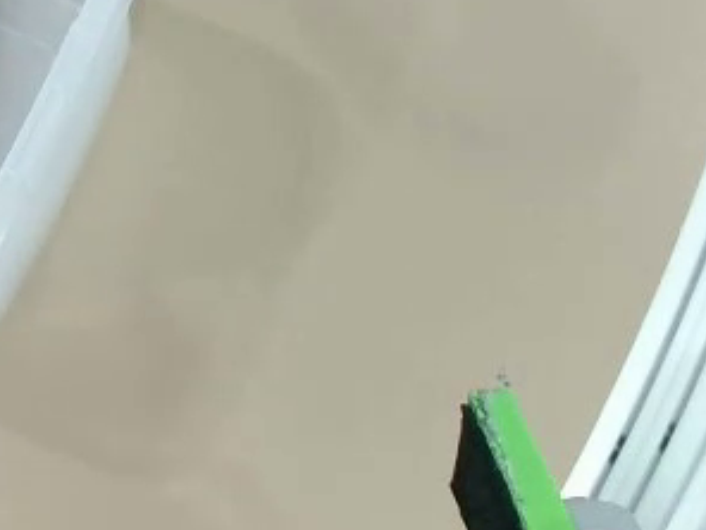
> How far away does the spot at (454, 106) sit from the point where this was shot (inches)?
The spot at (454, 106) sits about 16.5 in away.
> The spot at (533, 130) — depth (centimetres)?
About 42.2 cm.
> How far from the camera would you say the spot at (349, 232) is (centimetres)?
Roughly 40.7 cm.
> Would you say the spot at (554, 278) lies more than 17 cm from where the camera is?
Yes
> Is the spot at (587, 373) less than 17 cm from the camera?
No
